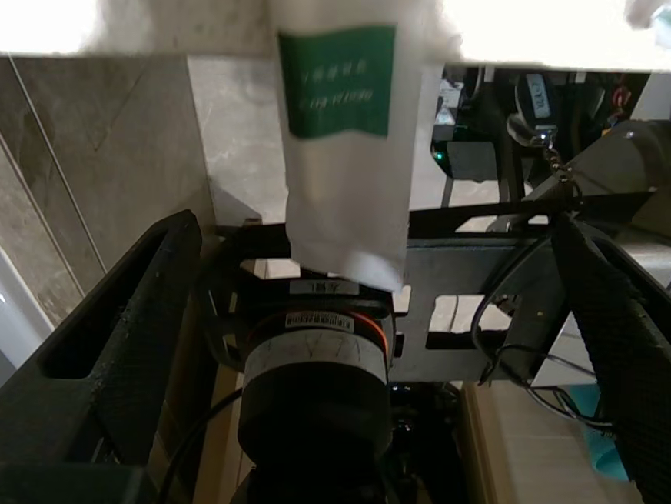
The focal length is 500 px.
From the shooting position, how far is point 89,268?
62.0 cm

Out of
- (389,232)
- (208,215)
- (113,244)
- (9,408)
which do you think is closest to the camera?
(9,408)

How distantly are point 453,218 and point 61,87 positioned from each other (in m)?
0.478

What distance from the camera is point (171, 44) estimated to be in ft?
0.412

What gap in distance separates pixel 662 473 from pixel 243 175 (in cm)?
120.5

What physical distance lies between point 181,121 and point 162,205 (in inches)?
7.97

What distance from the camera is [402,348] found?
1.127 feet

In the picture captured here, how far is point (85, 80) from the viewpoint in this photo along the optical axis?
0.602m

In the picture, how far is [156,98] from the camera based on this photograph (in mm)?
854

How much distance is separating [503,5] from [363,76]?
0.037 metres

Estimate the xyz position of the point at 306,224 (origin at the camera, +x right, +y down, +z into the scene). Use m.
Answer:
(-0.009, -0.008, 0.152)

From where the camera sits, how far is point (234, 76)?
3.427 ft

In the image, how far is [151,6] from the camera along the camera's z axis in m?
0.119

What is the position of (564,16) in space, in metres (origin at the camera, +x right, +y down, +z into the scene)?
(0.055, -0.057, 0.120)

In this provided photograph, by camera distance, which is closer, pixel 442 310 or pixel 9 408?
pixel 9 408

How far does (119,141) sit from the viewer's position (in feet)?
2.310

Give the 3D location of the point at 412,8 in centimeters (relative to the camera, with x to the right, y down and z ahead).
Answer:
(1.8, -5.6, 11.6)

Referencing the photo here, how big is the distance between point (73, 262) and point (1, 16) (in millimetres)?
516

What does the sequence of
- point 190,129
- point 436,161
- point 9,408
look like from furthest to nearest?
point 190,129 > point 436,161 > point 9,408

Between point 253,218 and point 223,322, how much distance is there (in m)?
1.030

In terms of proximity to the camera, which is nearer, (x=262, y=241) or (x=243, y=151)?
(x=262, y=241)

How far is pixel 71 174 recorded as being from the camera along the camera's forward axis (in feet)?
1.878

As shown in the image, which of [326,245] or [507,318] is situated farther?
[507,318]
